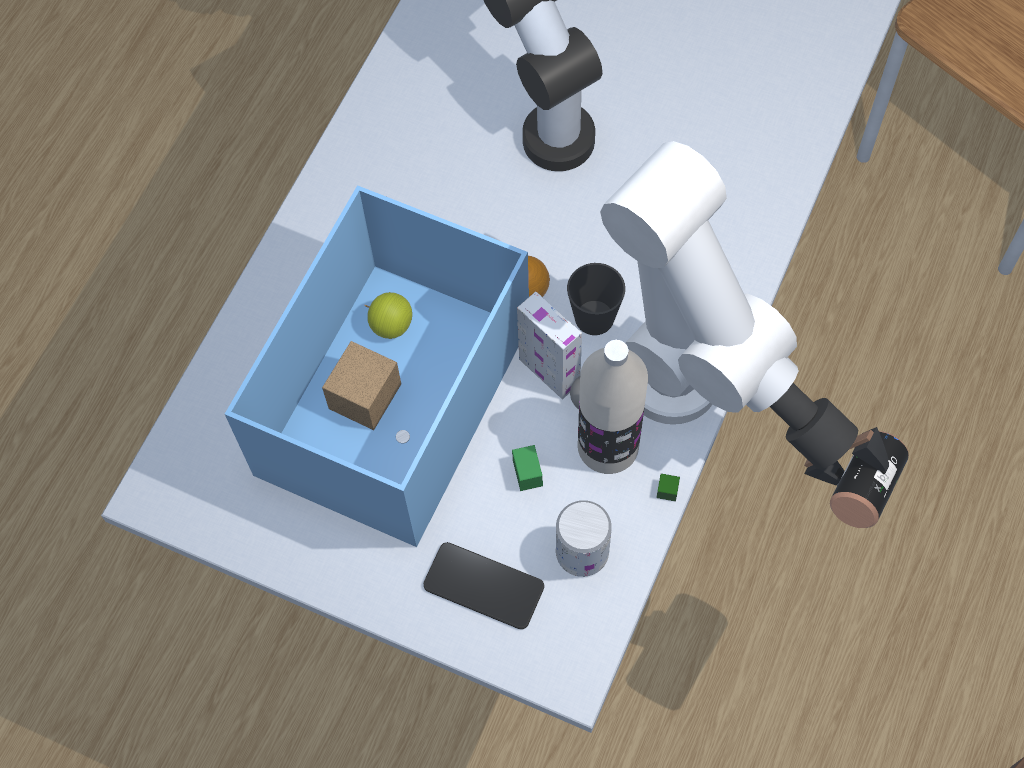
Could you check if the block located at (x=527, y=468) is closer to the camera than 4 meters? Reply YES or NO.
YES.
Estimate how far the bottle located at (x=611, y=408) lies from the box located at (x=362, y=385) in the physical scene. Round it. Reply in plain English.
It's about 0.4 meters.
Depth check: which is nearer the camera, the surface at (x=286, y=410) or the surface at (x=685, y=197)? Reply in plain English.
Going with the surface at (x=685, y=197).
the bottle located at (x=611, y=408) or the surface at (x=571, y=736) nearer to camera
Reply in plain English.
The bottle located at (x=611, y=408), by the look of it.
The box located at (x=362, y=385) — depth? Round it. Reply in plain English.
I'd estimate 2.2 meters.
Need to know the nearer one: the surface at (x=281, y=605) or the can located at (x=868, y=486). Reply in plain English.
Going with the can located at (x=868, y=486).
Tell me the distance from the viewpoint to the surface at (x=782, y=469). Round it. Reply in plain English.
Looks like 3.1 meters.
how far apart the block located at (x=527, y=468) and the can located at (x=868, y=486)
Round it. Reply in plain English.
Roughly 0.5 meters in a straight line.
